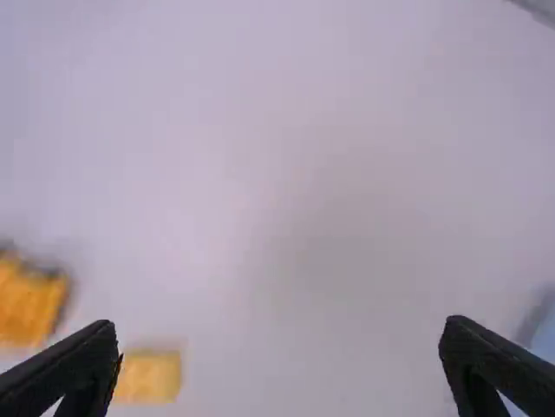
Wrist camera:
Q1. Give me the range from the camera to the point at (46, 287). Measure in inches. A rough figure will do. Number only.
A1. 11

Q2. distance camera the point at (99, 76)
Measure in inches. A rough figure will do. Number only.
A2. 11

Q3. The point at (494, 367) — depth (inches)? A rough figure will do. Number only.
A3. 3

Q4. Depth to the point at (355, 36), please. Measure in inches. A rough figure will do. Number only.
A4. 11

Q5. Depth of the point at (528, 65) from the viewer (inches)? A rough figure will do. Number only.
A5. 11

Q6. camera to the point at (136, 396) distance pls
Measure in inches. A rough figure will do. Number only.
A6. 11

